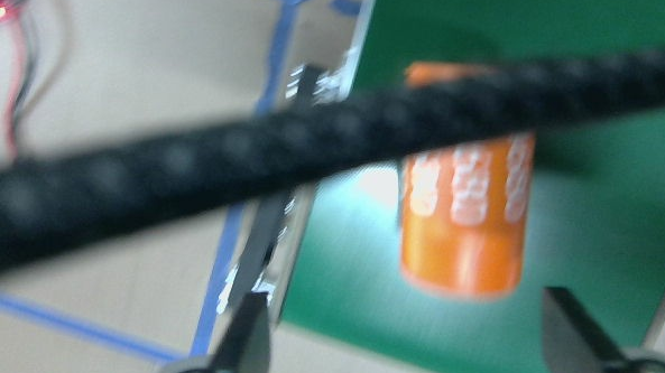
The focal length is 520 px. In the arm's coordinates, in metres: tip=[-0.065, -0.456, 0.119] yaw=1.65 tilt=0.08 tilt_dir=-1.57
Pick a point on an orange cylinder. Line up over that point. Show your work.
Orange cylinder: pixel (464, 201)
Where the gripper would land: (403, 261)
Error right in the image ≈ 0.022 m
Error up in the image ≈ 0.026 m
Image right, in the arm's axes = (cos(yaw), sin(yaw)) = (cos(1.65), sin(1.65)) = (-0.079, 0.997)
Image up, in the arm's axes = (-sin(yaw), cos(yaw)) = (-0.997, -0.079)
Move = error right × image right + error up × image up = 0.022 × (-0.079, 0.997) + 0.026 × (-0.997, -0.079) = (-0.028, 0.020) m
Goal = tip + move = (-0.065, -0.456) + (-0.028, 0.020) = (-0.093, -0.436) m
Length of the move = √((-0.028)² + 0.020²) = 0.034 m
Lined up already (within 0.02 m)? 0.034 ≥ 0.02, so no
